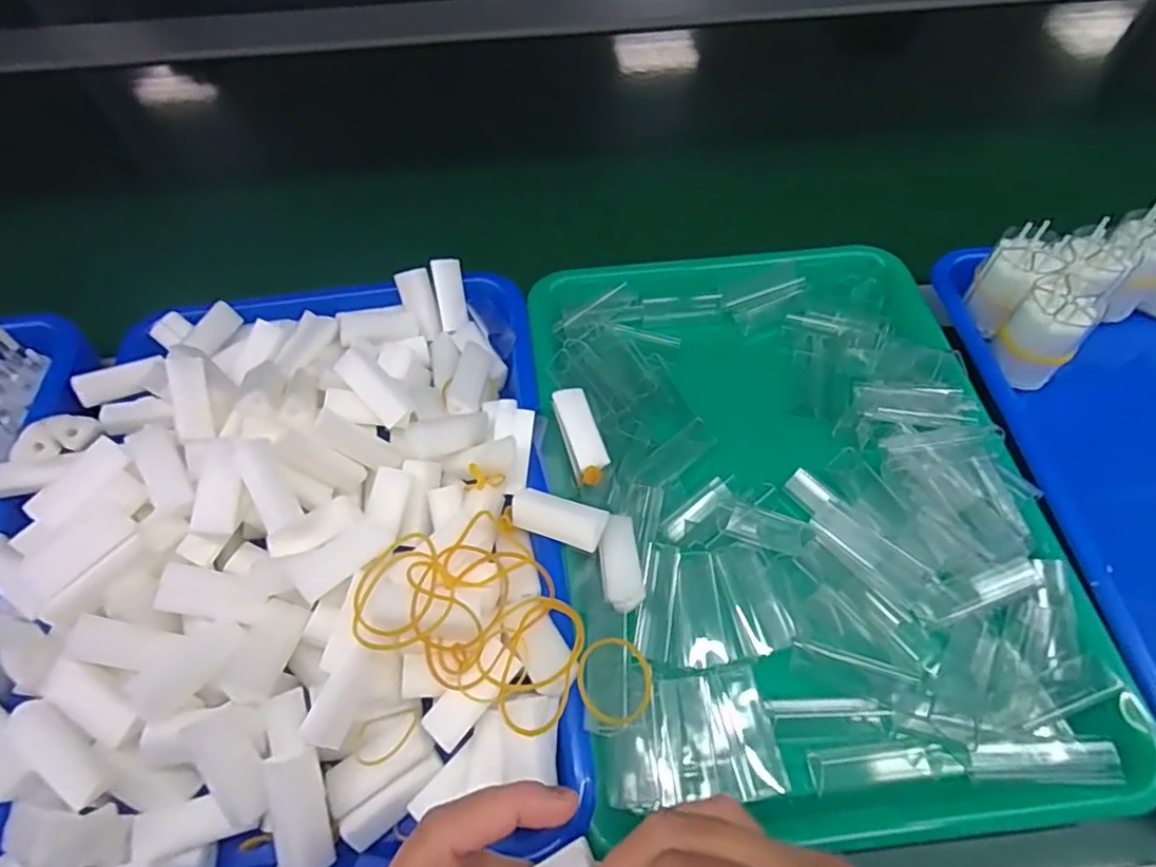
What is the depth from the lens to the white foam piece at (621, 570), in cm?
30.6
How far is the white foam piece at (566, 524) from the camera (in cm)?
30.9
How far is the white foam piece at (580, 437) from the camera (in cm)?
33.8
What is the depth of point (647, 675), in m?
0.27
